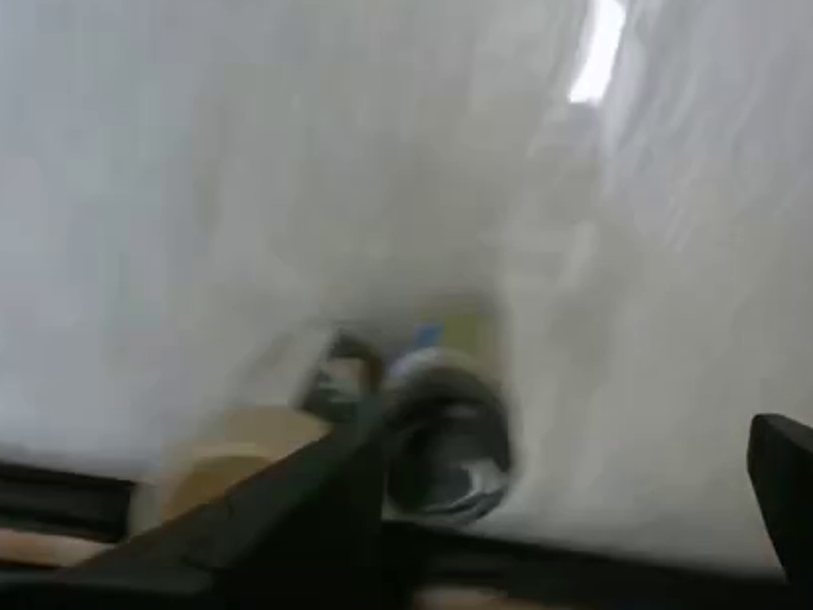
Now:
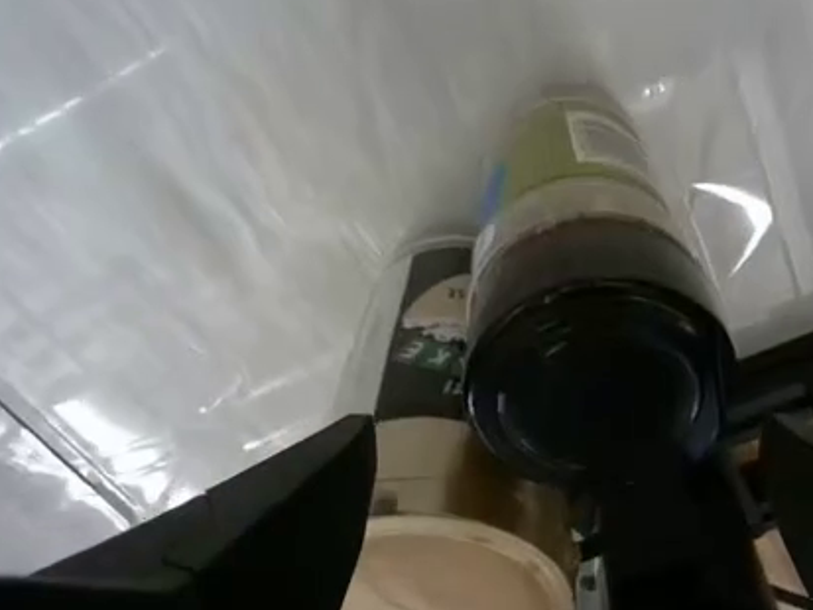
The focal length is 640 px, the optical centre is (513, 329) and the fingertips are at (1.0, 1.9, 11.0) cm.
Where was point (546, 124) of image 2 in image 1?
[467, 321]
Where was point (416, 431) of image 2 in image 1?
[299, 416]
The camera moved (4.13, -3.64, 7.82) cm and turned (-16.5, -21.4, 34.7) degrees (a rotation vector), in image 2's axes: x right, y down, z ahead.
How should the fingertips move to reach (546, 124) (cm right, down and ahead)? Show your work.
Match in image 1: (467, 321)
Lens distortion: small
Corrected for the turn = (467, 321) rotated by (16.5, 21.4, -34.7) degrees = (647, 92)
Parallax in x = 647 − 546 = 101 px
Pixels from centre = 647 − 513 = 134 px
Depth = (focal length × move right − pixels from centre × move ahead) ÷ parallax = (640 × 4.13 − 134 × 7.82) ÷ 101 = (2643.2 − 1047.88) ÷ 101 = 1595.32 ÷ 101 = 15.8 cm
Right of the camera = (x − centre x) × depth ÷ focal length = (546 − 513) × 15.8 ÷ 640 = 0.8 cm
Down from the camera = (y − centre y) × depth ÷ focal length = (124 − 329) × 15.8 ÷ 640 = -5.1 cm
From the fingertips = (right, down, depth) − fingertips = (0.8, -5.1, 15.8) − (1.0, 1.9, 11.0) = (-0.2, -7.0, 4.8) cm
If I closed now, would that point be between the fingertips? no
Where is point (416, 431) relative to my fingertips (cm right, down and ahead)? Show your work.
Match in image 1: (299, 416)
Lens distortion: small
Corrected for the turn = (299, 416) rotated by (16.5, 21.4, -34.7) degrees = (563, 271)
Parallax in y = 271 − 431 = -160 px
Pixels from centre = 271 − 329 = -58 px
Depth = (focal length × move down − pixels from centre × move ahead) ÷ parallax = (640 × (-3.64) − (-58) × 7.82) ÷ (-160) = (-2329.6 − (-453.56)) ÷ (-160) = -1876.04 ÷ (-160) = 11.7 cm
Right of the camera = (x − centre x) × depth ÷ focal length = (416 − 513) × 11.7 ÷ 640 = -1.8 cm
Down from the camera = (y − centre y) × depth ÷ focal length = (431 − 329) × 11.7 ÷ 640 = 1.9 cm
From the fingertips = (right, down, depth) − fingertips = (-1.8, 1.9, 11.7) − (1.0, 1.9, 11.0) = (-2.8, 0.0, 0.7) cm
If I closed now, would that point be between the fingertips? maybe
